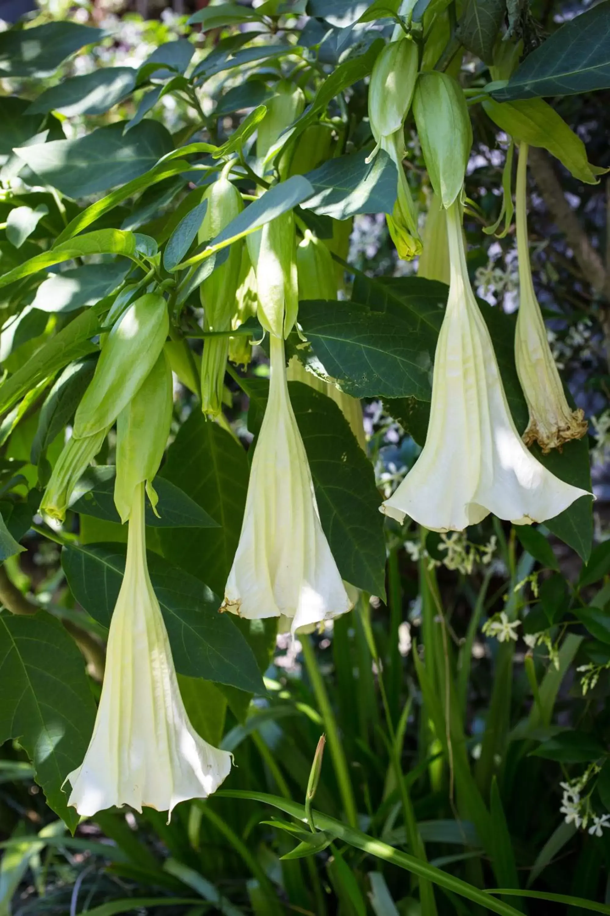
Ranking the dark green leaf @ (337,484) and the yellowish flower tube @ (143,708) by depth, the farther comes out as the dark green leaf.
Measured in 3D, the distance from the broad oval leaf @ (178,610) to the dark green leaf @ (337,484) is 13.6 cm.
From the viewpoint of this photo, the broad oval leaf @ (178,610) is 80.6 cm away.
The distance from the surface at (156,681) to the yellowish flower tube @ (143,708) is 1.7 cm.
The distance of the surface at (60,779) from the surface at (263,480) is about 23.8 cm.
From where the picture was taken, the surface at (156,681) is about 73.0 cm away.
